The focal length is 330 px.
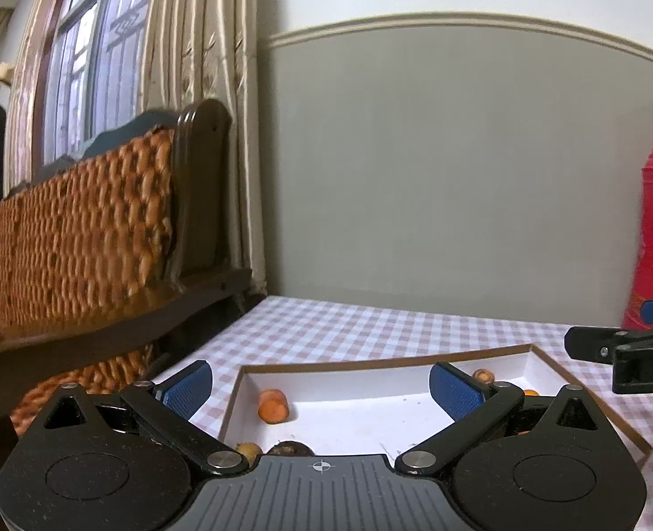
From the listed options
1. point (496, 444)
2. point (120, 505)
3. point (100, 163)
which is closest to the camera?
point (120, 505)

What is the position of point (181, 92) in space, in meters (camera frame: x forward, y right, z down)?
(0.600, -0.310, -0.380)

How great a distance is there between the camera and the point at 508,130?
1.572 ft

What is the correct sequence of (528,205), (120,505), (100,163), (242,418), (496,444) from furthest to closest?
(100,163)
(528,205)
(242,418)
(496,444)
(120,505)

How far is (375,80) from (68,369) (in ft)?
2.13

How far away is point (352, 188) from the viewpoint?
0.61 metres

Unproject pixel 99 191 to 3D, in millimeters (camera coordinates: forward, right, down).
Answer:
(599, -503, -171)

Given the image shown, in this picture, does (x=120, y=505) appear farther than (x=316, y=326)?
No

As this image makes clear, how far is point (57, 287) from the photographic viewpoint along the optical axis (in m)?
0.65

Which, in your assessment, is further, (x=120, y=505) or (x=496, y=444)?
(x=496, y=444)

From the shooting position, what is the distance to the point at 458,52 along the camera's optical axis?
0.48 m

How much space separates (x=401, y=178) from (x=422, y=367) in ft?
1.19

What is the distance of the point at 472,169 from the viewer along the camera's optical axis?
52.1cm

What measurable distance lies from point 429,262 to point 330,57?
0.44 m

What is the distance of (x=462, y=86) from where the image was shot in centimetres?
49.1

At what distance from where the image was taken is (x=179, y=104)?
0.61m

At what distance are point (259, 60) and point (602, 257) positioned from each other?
79.2 centimetres

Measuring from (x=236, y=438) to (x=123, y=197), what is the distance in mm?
538

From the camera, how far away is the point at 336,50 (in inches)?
21.81

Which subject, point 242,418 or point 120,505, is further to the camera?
point 242,418

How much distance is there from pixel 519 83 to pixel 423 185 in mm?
273

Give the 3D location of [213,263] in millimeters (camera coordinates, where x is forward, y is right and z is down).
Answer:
(601, -213, -4)

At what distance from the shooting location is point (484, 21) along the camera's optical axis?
43.8 cm
